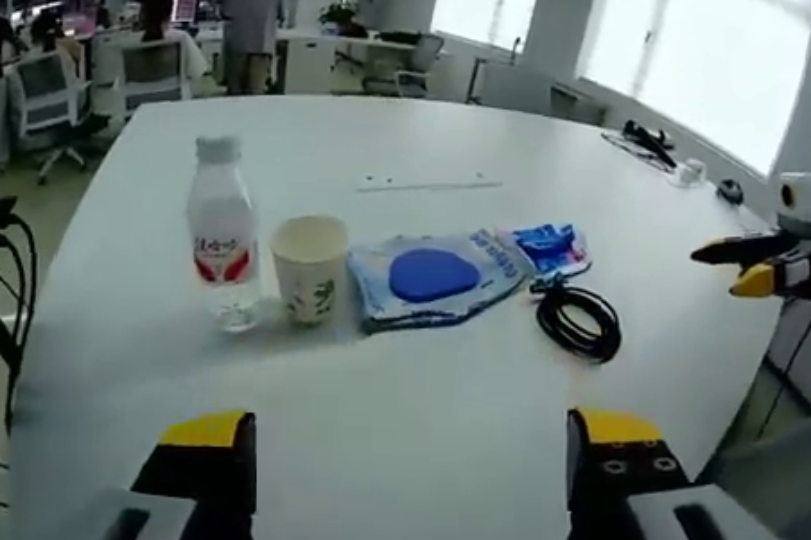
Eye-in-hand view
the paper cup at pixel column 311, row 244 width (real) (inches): 2.2
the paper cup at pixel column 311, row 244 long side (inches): 3.8
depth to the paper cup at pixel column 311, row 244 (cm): 31.0
